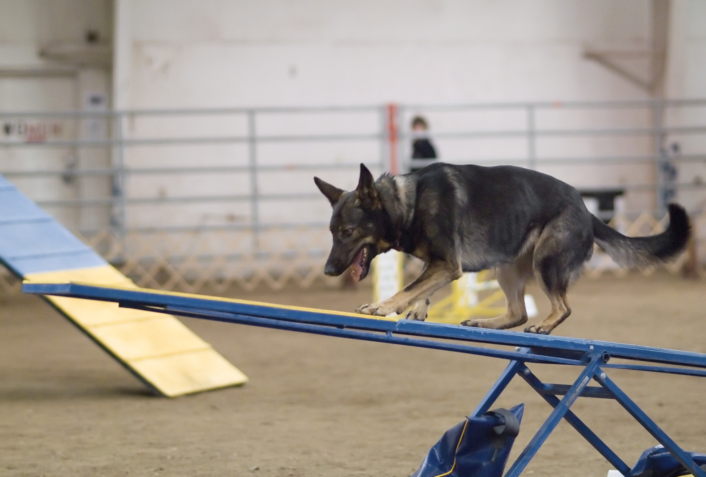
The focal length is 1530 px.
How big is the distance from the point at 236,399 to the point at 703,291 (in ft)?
27.5

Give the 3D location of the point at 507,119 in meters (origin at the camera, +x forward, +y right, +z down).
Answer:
(20.70, 2.09, -1.62)

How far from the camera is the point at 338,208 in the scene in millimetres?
5363

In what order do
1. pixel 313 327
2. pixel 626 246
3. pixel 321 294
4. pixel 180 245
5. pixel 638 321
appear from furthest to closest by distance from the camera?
pixel 180 245 > pixel 321 294 > pixel 638 321 > pixel 626 246 > pixel 313 327

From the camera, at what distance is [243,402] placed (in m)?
8.90

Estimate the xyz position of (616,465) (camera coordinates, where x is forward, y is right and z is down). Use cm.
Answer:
(547, 94, 81)

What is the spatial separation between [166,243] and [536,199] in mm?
14671

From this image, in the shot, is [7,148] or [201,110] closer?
[201,110]

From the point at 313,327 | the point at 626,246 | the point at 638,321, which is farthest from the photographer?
the point at 638,321

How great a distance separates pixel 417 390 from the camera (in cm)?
932

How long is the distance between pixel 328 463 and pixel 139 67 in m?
14.0

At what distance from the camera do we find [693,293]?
16.1m

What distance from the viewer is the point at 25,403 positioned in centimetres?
870

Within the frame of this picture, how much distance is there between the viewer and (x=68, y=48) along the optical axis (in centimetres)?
2095

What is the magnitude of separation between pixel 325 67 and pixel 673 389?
39.8 feet

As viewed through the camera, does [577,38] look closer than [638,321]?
No

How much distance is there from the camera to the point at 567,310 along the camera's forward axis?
5594 mm

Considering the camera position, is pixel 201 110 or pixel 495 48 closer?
pixel 201 110

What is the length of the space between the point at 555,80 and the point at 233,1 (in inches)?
180

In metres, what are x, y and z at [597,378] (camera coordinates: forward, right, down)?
(4.96, 0.79, 0.46)

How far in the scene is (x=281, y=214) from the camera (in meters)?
20.5

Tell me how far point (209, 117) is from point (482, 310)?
7818mm

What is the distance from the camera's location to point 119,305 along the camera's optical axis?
16.5ft
